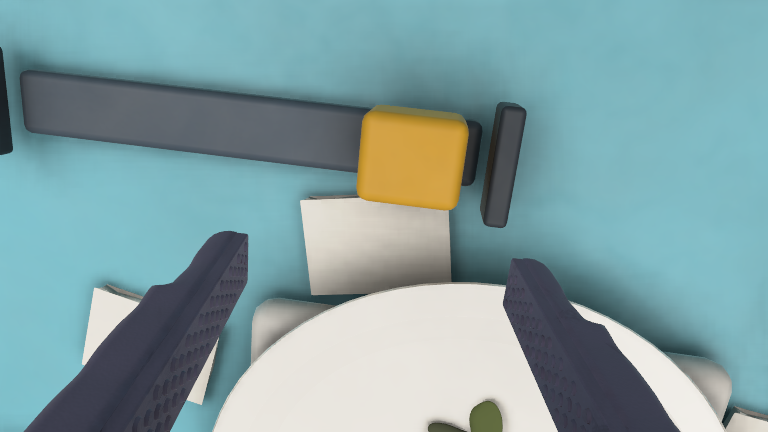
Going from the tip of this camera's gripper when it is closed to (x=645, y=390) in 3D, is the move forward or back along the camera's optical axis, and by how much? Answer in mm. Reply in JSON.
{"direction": "back", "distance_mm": 61}

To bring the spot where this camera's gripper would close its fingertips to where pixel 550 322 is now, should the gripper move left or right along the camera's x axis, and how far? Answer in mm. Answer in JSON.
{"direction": "right", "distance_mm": 42}

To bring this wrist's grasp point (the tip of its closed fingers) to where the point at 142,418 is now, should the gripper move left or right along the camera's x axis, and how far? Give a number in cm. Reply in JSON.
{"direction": "left", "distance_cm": 3.9}

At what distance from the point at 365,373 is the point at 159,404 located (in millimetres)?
217

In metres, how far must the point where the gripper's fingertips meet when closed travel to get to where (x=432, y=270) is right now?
0.146

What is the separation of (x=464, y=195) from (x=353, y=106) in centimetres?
8.0

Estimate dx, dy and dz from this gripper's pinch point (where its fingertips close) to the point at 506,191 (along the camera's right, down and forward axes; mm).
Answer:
(61, -29, 91)

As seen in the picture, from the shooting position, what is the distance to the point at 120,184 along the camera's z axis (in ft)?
1.059

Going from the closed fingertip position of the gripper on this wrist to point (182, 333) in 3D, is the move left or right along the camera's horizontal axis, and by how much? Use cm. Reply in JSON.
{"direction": "left", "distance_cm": 4.0}

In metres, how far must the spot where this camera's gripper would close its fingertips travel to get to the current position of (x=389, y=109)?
0.111

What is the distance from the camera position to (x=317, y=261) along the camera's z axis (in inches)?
12.43

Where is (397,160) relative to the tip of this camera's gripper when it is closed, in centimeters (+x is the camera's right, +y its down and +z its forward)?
(0.8, -4.3, 8.0)

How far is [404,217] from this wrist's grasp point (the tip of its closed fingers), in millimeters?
137

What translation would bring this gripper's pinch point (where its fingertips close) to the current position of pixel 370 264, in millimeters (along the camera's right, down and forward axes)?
(-6, 12, 145)

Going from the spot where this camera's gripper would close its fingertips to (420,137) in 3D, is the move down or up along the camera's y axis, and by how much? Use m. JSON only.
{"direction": "up", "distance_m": 0.053}

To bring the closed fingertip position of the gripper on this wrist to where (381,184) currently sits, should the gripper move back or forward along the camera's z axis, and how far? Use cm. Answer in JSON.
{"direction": "forward", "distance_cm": 8.4}

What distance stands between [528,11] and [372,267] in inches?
6.38

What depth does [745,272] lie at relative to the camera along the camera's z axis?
300 mm

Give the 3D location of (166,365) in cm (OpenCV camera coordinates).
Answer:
(-4.1, 2.8, 10.0)

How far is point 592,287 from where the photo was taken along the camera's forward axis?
1.022 ft
